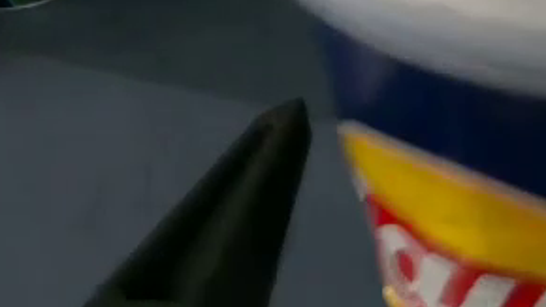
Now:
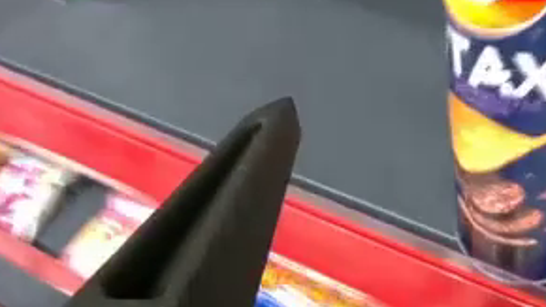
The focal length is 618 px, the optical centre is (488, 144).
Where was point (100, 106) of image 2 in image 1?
out of view
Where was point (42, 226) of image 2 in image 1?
out of view
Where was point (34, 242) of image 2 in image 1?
out of view
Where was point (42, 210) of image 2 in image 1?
out of view
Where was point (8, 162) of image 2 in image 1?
out of view
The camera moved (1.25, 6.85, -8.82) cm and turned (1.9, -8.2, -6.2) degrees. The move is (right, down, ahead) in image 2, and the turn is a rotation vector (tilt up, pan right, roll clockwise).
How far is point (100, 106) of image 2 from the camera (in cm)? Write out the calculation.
Match in image 1: out of view, so can't triangulate
Estimated depth ~ 33.1 cm
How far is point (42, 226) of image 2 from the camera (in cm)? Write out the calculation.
Match in image 1: out of view, so can't triangulate
Estimated depth ~ 77.8 cm
